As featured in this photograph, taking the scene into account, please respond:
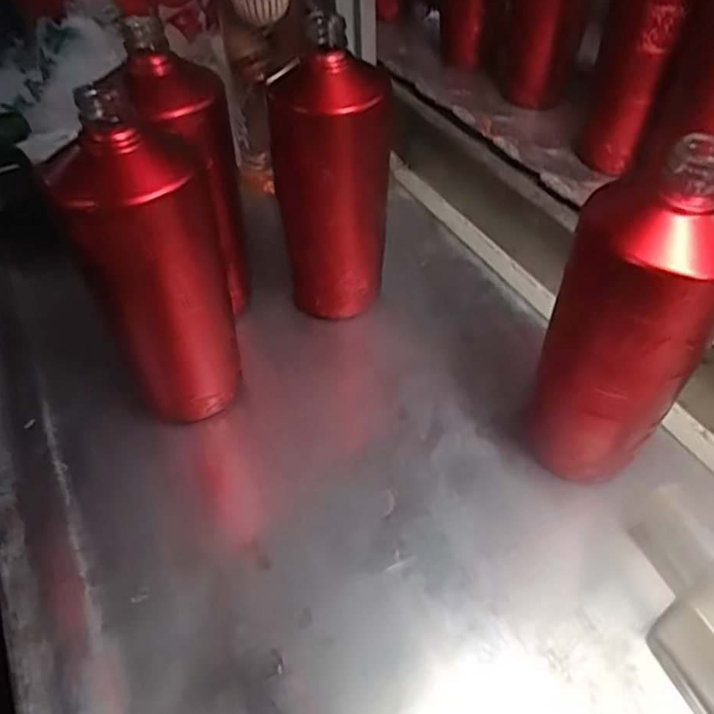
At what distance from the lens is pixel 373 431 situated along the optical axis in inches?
17.13

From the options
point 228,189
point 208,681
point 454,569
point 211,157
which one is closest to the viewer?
point 208,681

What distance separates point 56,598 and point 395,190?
0.487m

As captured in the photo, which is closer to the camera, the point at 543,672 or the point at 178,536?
the point at 543,672

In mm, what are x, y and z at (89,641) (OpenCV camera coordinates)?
(-144, 153, 335)

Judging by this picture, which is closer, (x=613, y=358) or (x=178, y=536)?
(x=613, y=358)

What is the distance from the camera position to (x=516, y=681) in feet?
1.059

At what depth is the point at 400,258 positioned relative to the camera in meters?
0.577

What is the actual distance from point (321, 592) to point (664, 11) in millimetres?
543

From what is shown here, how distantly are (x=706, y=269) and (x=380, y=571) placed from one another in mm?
238

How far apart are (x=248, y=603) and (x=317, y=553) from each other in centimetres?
4.9

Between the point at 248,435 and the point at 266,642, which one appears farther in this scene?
the point at 248,435

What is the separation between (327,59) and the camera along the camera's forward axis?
399 mm

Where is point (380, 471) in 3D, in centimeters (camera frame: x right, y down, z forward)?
(1.6, 7.7, 41.3)

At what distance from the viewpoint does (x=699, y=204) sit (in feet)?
0.919

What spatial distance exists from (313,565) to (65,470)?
17.7cm

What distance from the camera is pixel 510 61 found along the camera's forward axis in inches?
29.82

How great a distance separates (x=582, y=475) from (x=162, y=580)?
0.269m

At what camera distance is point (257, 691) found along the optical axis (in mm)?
320

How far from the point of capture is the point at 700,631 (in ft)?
0.982

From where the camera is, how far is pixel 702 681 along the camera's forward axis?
0.299 metres

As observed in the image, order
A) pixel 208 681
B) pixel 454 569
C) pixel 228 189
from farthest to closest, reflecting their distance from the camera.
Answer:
pixel 228 189 → pixel 454 569 → pixel 208 681

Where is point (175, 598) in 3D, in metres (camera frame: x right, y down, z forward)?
(-0.103, 0.138, 0.353)
